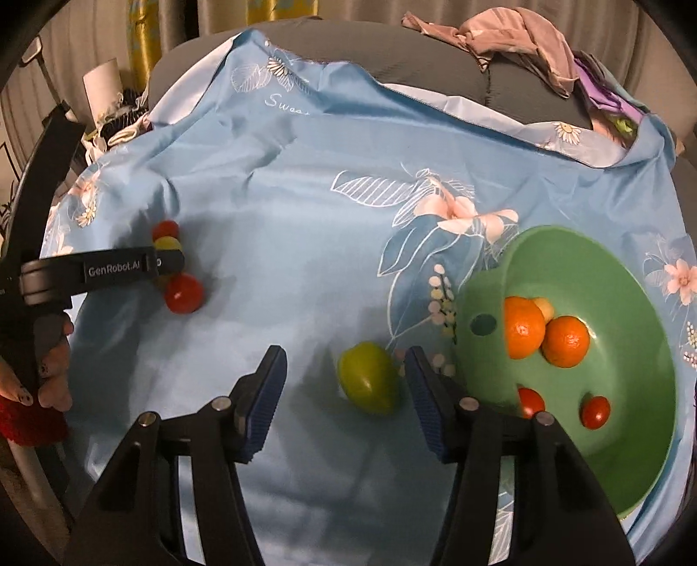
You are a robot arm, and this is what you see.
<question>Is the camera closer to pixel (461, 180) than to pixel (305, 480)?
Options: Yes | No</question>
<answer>No</answer>
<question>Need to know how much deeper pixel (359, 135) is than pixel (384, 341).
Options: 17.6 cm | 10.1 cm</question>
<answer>17.6 cm</answer>
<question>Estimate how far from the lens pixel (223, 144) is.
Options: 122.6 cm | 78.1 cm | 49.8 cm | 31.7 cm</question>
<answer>31.7 cm</answer>
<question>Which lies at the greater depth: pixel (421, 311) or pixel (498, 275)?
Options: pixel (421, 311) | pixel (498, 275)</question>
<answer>pixel (421, 311)</answer>
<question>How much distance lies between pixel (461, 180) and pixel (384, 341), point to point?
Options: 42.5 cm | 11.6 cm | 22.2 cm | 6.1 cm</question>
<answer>22.2 cm</answer>
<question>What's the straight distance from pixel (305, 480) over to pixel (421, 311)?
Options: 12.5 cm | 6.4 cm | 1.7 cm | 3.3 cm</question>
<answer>12.5 cm</answer>
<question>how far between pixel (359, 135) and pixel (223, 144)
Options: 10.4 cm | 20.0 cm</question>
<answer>20.0 cm</answer>
